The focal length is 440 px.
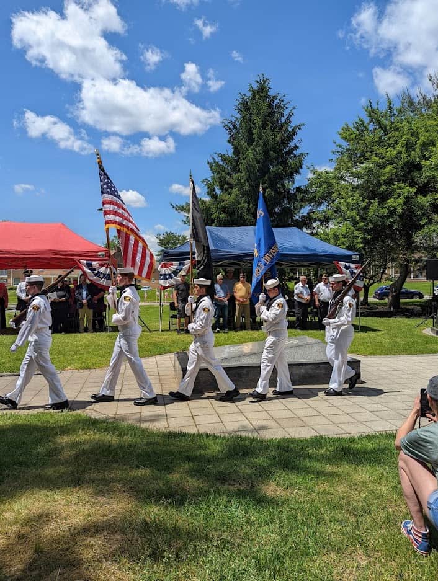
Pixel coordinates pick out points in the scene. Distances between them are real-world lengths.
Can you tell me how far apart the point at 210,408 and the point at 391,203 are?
1821 centimetres

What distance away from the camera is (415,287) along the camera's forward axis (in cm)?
5506

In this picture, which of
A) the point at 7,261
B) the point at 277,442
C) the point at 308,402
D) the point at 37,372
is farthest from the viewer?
the point at 7,261

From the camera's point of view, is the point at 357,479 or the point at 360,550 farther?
the point at 357,479

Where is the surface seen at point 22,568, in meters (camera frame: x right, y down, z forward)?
(-1.25, 1.77, 2.77)

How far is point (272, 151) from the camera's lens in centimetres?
2900

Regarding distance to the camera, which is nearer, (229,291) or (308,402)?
(308,402)

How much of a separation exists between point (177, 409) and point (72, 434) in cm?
175

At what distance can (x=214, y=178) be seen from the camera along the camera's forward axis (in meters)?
30.7

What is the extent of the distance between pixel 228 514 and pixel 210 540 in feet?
1.07

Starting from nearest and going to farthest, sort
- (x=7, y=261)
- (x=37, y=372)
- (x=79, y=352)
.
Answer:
(x=37, y=372) < (x=79, y=352) < (x=7, y=261)

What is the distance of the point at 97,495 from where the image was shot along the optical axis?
12.0ft

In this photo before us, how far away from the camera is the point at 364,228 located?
21922 millimetres

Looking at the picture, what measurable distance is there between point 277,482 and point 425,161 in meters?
21.5

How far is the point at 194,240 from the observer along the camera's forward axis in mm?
7793

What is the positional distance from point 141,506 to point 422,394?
230 centimetres

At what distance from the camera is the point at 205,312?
688 centimetres

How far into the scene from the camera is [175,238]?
43.1m

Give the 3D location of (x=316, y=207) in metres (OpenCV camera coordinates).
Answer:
(6.60, -5.65, 29.67)

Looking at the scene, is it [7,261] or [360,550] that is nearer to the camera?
[360,550]

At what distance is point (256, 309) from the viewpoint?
7.67 metres

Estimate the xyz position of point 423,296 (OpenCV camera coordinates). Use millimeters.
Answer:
(19600, 535, 41875)

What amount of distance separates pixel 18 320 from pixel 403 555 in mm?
6418
